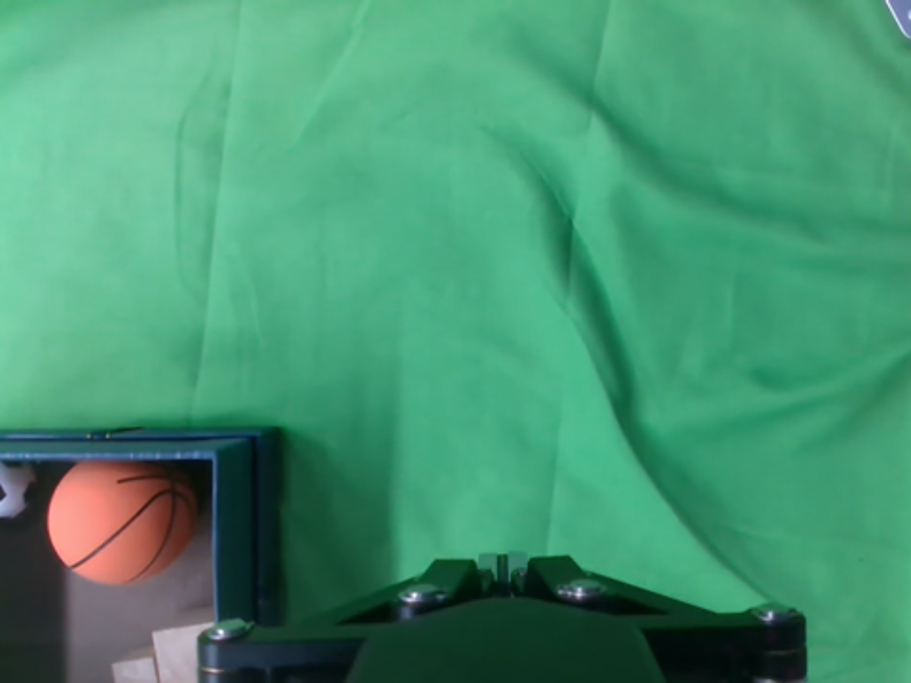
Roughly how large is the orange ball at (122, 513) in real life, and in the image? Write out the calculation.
Physical size ≈ 5.0 cm
Endpoints: (122, 461), (122, 583)
Apparent size = 583 − 461 = 122 px
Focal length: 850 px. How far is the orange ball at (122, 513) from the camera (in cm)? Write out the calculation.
Distance = focal length × physical size ÷ apparent size = 850 × 5.0 ÷ 122 = 34.8 cm
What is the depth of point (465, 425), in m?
0.425
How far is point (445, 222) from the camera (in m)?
0.426
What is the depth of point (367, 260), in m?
0.425
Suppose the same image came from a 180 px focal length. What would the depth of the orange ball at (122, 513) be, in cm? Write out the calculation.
Distance = focal length × physical size ÷ apparent size = 180 × 5.0 ÷ 122 = 7.4 cm
